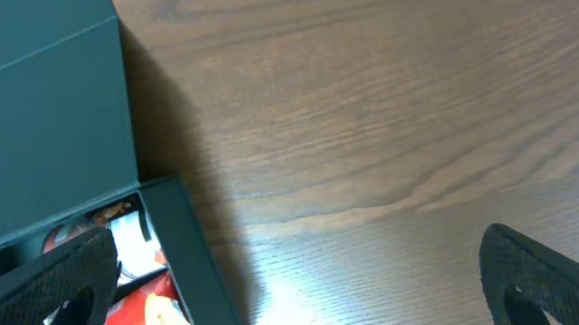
Question: How far in front of the end effector tip, along its axis, is the box at (33, 163)?
A: 13.5 inches
B: 7.7 inches
C: 2.5 inches
D: 4.4 inches
Answer: B: 7.7 inches

Question: does the tool need to go right to center on the box at (33, 163)
A: No
B: Yes
Answer: A: No

